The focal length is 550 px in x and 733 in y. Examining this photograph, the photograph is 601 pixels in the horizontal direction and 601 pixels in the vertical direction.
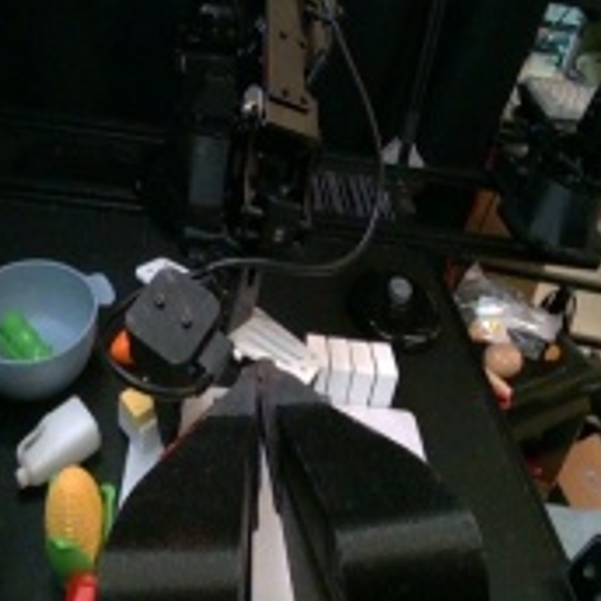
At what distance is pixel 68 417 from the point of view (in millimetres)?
420

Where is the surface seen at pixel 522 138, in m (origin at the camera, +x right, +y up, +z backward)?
(0.357, 0.198, -0.921)

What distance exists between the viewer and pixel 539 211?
813 mm

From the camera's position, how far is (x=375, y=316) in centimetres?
62.5

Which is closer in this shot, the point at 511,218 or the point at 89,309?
the point at 89,309

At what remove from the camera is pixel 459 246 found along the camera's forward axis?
0.792 metres

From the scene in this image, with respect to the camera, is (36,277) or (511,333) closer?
(36,277)

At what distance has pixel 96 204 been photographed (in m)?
0.694

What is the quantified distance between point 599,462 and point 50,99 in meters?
1.290

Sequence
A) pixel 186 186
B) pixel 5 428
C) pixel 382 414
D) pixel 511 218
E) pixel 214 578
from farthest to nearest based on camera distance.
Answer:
pixel 511 218 > pixel 186 186 > pixel 382 414 > pixel 5 428 > pixel 214 578

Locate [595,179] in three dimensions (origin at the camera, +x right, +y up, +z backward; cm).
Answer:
(41.3, 12.7, -80.6)

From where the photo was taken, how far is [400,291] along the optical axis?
64.4 cm

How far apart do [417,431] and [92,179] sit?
0.494m

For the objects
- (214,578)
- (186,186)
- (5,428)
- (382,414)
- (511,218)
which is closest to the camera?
(214,578)

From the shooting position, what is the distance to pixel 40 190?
26.87 inches

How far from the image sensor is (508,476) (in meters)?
0.530

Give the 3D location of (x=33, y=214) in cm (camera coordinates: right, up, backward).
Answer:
(-33.4, 8.1, -65.6)

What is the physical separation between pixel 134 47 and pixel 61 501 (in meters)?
0.608

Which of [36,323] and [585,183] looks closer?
[36,323]

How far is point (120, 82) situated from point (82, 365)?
18.24 inches

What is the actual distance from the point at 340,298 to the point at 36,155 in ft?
1.490

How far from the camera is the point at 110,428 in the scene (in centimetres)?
47.0

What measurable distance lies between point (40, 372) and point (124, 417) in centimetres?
7.4
